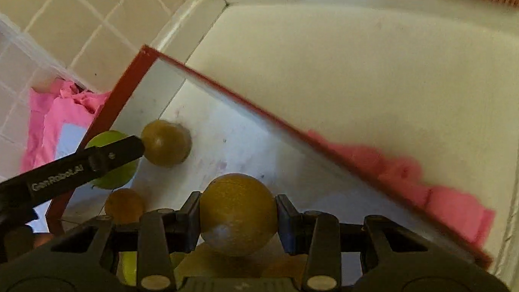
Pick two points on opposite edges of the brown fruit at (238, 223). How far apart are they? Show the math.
True size ≈ 3.7 cm
Edges: (238, 173), (238, 256)
Size in pixels = 256 - 173 = 83 px
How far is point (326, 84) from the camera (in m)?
0.28
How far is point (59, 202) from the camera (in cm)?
25.9
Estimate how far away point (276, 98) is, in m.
0.30
